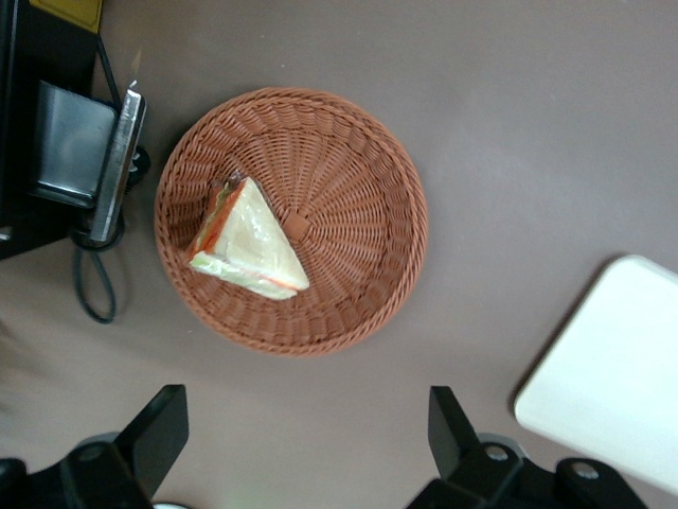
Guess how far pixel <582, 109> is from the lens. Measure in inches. 18 in
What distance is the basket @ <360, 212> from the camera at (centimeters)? 47 cm
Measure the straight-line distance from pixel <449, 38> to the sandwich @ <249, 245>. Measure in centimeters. 31 cm
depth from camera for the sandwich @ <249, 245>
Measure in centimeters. 40 cm
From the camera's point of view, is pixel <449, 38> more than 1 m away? nope
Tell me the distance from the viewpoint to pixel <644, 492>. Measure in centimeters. 61 cm
